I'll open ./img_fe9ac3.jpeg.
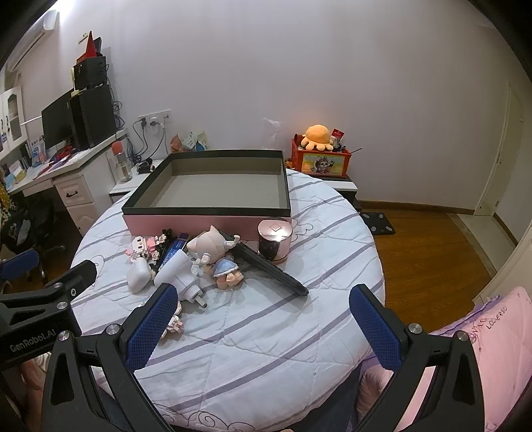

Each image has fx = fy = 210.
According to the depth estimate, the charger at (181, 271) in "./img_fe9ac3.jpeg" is 22.5 cm from the camera.
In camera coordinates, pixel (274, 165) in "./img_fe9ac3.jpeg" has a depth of 47.6 cm.
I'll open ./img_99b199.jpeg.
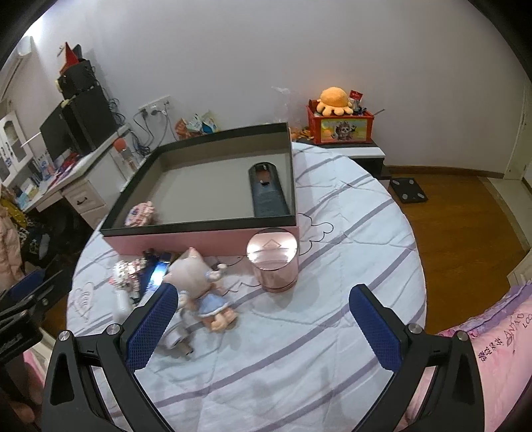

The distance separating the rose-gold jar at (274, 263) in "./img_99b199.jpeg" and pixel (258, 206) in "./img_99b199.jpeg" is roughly 11.4 cm.
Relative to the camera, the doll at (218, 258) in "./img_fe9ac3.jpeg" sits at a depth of 25.2 cm.
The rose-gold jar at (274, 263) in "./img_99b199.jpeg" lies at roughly 17.1 cm from the camera.
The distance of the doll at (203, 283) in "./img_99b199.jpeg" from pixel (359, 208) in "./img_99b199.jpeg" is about 21.3 cm.
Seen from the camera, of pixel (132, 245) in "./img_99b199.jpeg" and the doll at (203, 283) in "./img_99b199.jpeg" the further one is pixel (132, 245) in "./img_99b199.jpeg".
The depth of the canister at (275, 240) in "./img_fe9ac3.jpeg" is 25.5 cm.
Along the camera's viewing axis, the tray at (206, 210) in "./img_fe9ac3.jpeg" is 28.8 cm out.
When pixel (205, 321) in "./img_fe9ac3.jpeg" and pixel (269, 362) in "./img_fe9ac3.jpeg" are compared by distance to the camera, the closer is pixel (269, 362) in "./img_fe9ac3.jpeg".
